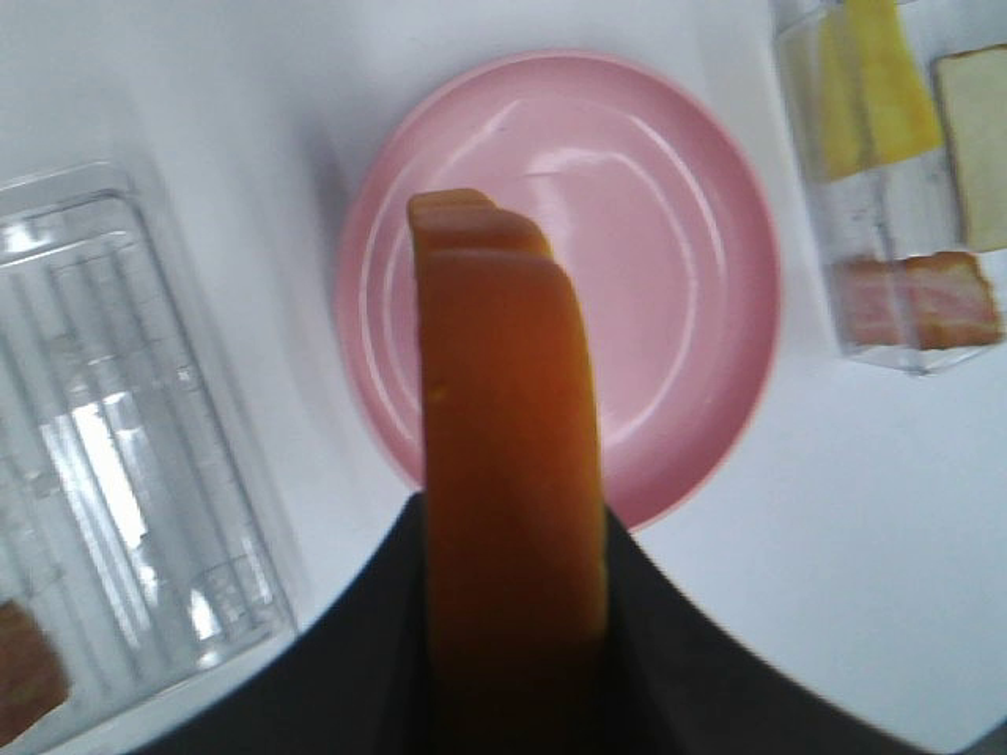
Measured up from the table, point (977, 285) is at nine centimetres.
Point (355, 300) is two centimetres above the table.
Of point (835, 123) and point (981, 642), point (981, 642) is lower.
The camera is thirty-three centimetres above the table.
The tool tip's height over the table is twenty-two centimetres.
